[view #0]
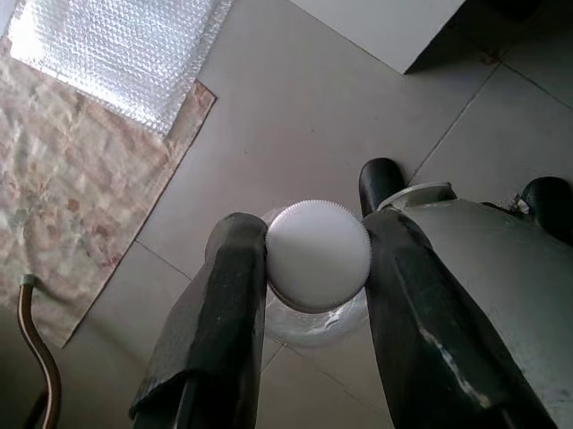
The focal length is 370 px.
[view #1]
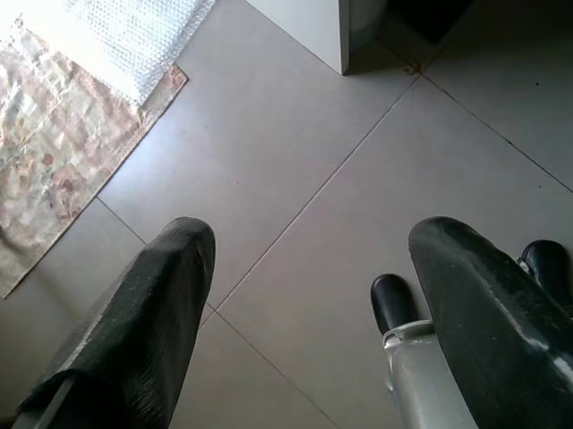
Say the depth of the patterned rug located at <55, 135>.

73.9 centimetres

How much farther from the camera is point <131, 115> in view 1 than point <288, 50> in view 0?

15.1 centimetres

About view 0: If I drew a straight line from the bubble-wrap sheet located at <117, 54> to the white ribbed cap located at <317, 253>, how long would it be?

62.4 centimetres

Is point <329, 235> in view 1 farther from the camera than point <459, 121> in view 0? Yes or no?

yes

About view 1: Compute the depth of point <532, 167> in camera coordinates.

59.9 centimetres

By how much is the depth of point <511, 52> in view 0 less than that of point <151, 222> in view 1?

19.8 centimetres

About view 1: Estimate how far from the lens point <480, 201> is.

61.3 centimetres

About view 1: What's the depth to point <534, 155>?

59.8 centimetres

